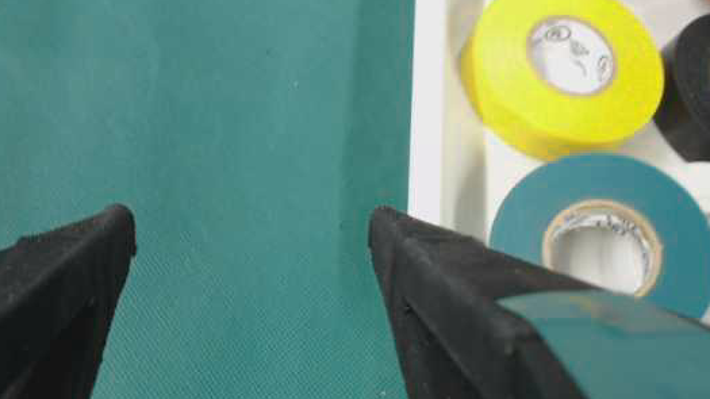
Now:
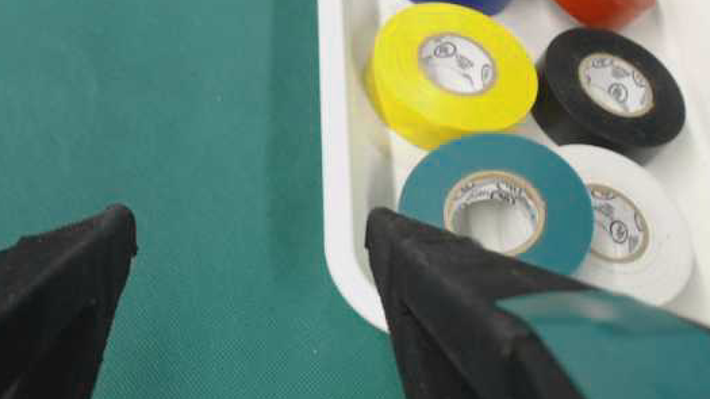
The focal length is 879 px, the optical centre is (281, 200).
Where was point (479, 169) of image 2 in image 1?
[587, 197]
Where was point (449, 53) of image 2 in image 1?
[562, 37]
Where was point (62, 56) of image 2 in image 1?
[122, 25]
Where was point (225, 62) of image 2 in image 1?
[303, 38]
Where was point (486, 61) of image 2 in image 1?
[604, 51]
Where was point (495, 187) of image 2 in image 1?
[604, 218]
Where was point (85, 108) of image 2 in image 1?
[145, 90]
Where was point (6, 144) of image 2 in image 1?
[55, 131]
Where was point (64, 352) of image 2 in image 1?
on the gripper
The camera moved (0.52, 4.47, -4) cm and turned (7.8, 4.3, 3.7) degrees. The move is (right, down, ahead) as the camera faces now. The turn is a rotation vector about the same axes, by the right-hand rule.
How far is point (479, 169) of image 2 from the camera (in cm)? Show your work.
Match in image 1: (587, 197)
Lens distortion: small
With the camera's turn undone = (587, 197) rotated by (-7.8, -4.3, -3.7) degrees = (520, 299)
Parallax in y = 299 - 169 = 130 px
Pixels from centre = 299 - 200 = 99 px
Depth = (focal length * move down - pixels from centre * move ahead) / parallax = (879 * 4.47 - 99 * (-4)) / 130 = (3929.13 - (-396)) / 130 = 4325.13 / 130 = 33.3 cm
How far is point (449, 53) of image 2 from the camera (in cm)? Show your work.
Match in image 1: (562, 37)
Lens distortion: small
With the camera's turn undone = (562, 37) rotated by (-7.8, -4.3, -3.7) degrees = (480, 146)
Parallax in y = 146 - 53 = 93 px
Pixels from centre = 146 - 200 = -54 px
Depth = (focal length * move down - pixels from centre * move ahead) / parallax = (879 * 4.47 - (-54) * (-4)) / 93 = (3929.13 - 216) / 93 = 3713.13 / 93 = 39.9 cm
